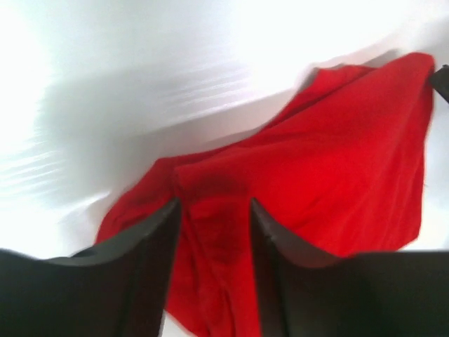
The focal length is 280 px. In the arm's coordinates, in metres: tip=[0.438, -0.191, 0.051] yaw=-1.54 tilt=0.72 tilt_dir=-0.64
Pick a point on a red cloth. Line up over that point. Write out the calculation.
Red cloth: pixel (334, 168)
Where the gripper would land: (208, 197)
Gap right in the picture ≈ 0.079 m
Gap up in the picture ≈ 0.011 m
Picture right, in the arm's axes = (cos(yaw), sin(yaw)) = (cos(-1.54), sin(-1.54)) = (0.031, -1.000)
Picture up, in the arm's axes = (-sin(yaw), cos(yaw)) = (1.000, 0.031)
Move = gap right × picture right + gap up × picture up = 0.079 × (0.031, -1.000) + 0.011 × (1.000, 0.031) = (0.013, -0.079) m
Goal = tip + move = (0.438, -0.191) + (0.013, -0.079) = (0.451, -0.270) m
Distance to move = √(0.013² + (-0.079)²) = 0.080 m
Lined up before moving (within 0.02 m)? 0.080 ≥ 0.02, so no
